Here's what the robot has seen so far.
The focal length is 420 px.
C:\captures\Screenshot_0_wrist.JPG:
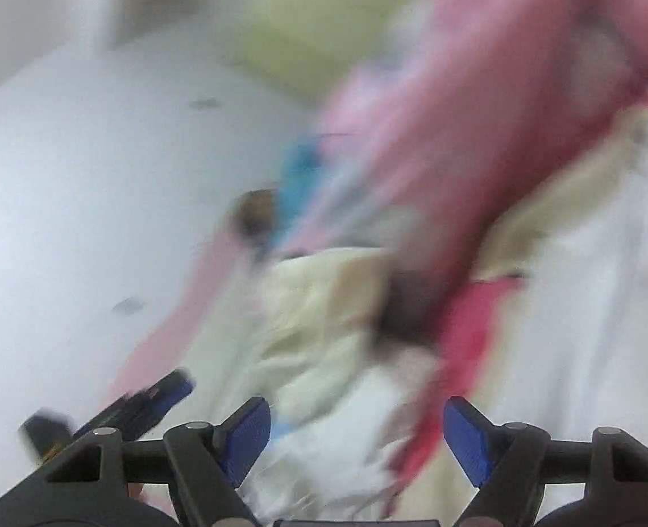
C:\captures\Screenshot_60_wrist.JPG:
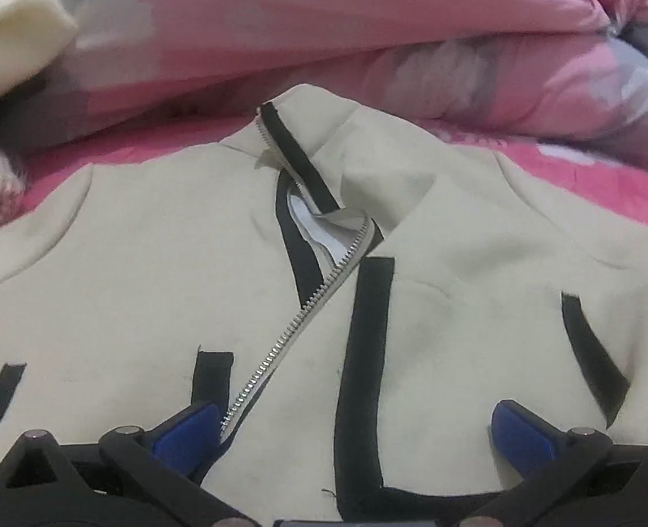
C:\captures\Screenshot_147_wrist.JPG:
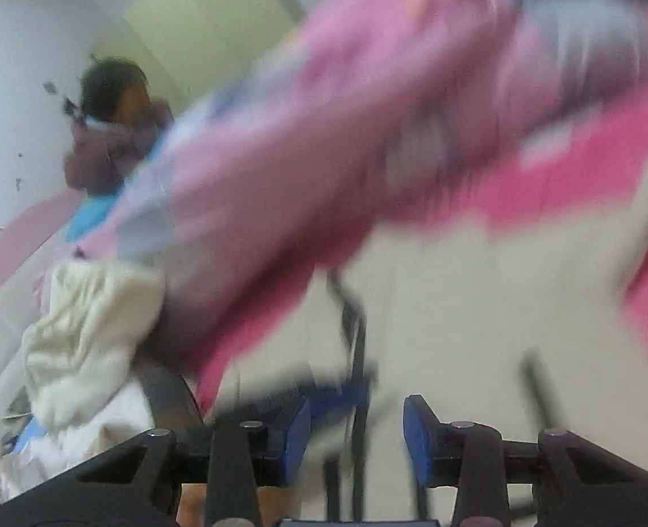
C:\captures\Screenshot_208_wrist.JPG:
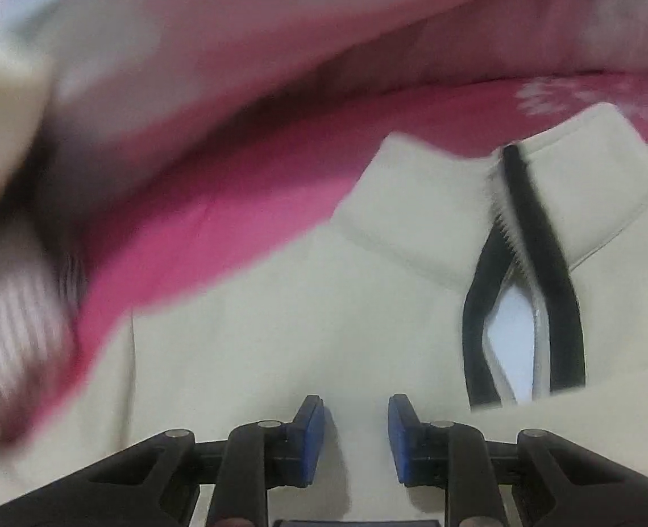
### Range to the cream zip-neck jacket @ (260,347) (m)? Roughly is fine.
0.2 meters

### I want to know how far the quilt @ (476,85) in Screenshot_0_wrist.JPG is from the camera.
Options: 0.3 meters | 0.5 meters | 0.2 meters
0.5 meters

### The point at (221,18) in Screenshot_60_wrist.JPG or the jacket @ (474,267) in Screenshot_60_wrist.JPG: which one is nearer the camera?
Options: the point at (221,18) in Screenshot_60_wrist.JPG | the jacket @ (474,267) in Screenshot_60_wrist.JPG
the jacket @ (474,267) in Screenshot_60_wrist.JPG

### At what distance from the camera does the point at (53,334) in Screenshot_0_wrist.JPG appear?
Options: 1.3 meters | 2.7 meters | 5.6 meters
1.3 meters

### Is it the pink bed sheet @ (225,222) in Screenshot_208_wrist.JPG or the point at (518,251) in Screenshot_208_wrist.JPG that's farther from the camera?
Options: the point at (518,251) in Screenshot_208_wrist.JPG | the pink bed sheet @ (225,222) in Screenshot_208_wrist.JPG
the pink bed sheet @ (225,222) in Screenshot_208_wrist.JPG

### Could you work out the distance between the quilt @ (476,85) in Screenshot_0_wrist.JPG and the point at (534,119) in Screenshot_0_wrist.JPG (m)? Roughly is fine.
0.1 meters

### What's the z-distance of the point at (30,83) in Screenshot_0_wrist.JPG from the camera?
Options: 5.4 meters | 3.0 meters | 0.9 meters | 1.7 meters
1.7 meters

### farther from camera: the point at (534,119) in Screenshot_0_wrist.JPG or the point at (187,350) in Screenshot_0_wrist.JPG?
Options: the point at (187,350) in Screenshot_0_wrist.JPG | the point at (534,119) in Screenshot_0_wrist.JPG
the point at (187,350) in Screenshot_0_wrist.JPG

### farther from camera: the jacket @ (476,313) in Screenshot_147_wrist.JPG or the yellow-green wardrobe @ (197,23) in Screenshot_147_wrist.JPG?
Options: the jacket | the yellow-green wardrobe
the yellow-green wardrobe

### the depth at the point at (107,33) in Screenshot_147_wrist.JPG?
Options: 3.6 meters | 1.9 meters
1.9 meters

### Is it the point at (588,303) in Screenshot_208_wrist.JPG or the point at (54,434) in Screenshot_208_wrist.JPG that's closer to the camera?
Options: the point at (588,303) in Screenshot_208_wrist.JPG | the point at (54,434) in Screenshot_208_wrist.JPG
the point at (588,303) in Screenshot_208_wrist.JPG

